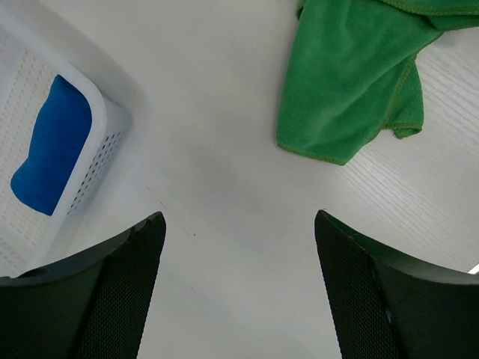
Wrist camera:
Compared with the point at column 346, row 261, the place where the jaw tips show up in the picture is higher.
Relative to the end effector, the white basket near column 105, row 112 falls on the left.
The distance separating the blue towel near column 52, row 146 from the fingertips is 27 centimeters.
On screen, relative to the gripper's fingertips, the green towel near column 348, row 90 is higher.
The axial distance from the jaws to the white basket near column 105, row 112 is 13 centimeters.
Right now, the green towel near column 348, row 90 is 19 centimeters from the gripper tips.
